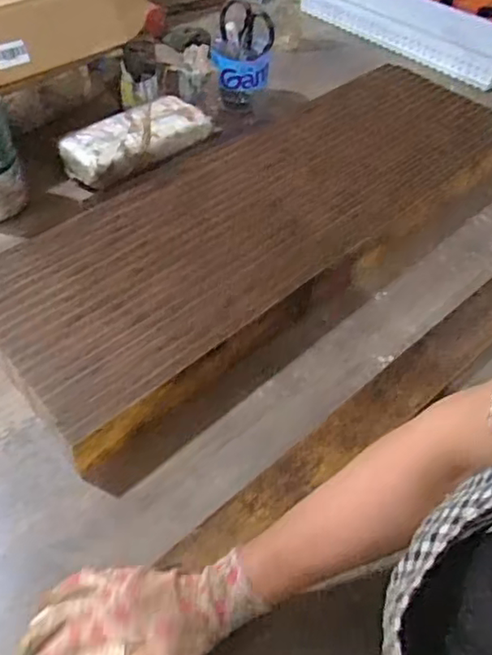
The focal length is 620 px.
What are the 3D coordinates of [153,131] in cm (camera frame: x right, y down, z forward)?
(-14.9, -31.8, 98.0)

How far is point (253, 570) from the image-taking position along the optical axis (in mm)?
475

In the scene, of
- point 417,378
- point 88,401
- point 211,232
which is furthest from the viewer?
point 211,232

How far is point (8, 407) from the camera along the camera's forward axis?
674 mm

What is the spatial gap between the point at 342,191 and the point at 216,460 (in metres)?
0.442

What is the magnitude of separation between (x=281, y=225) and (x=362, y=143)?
254 mm

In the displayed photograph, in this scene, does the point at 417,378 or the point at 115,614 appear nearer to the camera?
the point at 115,614

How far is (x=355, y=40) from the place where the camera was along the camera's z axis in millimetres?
1435

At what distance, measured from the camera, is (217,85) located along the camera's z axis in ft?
3.558

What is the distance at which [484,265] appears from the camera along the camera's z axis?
0.858 meters

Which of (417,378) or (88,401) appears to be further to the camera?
(417,378)

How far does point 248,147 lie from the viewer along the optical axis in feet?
3.099

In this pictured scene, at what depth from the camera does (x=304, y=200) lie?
0.852 meters

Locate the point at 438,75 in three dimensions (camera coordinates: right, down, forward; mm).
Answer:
(418, -548, 1318)

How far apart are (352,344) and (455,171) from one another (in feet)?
1.181

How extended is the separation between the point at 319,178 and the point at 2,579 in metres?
0.639

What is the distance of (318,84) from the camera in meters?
1.354

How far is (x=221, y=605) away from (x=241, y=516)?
109 millimetres

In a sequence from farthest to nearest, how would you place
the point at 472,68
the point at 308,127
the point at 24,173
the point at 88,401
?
1. the point at 472,68
2. the point at 308,127
3. the point at 24,173
4. the point at 88,401

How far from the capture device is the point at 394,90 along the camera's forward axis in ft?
3.573

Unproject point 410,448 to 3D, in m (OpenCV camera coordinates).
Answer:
(0.119, 0.087, 0.454)

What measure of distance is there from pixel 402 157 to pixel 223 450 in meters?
0.552
